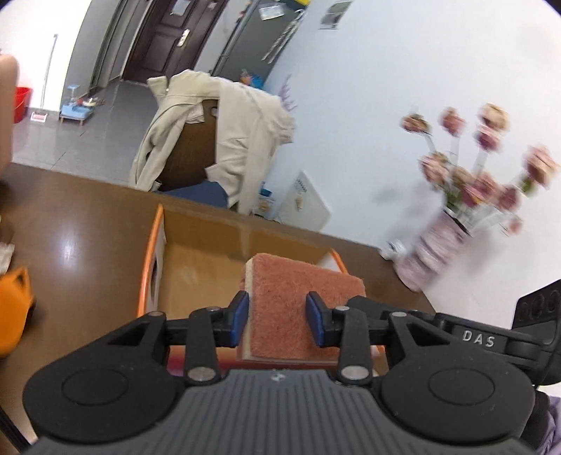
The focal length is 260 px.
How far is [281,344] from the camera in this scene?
127 millimetres

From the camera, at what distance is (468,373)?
0.159 feet

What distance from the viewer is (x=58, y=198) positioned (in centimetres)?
33.0

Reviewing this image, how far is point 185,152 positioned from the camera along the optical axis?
908 millimetres

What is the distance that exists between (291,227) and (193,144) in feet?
1.794

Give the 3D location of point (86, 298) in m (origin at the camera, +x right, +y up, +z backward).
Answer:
(-0.244, -0.081, -0.257)

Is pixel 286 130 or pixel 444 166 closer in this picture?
pixel 444 166

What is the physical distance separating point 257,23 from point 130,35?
7.372ft

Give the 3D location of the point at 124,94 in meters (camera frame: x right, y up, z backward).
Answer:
(-2.135, 1.915, -2.764)

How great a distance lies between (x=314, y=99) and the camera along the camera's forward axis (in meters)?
1.567

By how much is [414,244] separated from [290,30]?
259.3cm

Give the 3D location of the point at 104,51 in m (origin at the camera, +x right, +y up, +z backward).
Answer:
(-2.202, 2.288, -2.110)

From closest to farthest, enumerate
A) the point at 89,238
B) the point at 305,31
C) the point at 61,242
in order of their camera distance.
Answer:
the point at 61,242 < the point at 89,238 < the point at 305,31

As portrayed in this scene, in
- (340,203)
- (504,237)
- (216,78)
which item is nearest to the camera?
(504,237)

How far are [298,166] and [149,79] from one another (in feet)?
3.389

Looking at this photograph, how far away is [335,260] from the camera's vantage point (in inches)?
19.20

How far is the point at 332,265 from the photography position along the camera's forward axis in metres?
0.491

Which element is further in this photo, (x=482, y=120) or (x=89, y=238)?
(x=482, y=120)

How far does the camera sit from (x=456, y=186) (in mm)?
572

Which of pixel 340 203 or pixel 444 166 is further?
pixel 340 203

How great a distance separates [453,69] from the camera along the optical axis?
0.696 metres

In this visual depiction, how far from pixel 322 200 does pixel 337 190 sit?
0.104 meters

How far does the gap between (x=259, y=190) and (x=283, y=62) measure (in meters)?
1.870
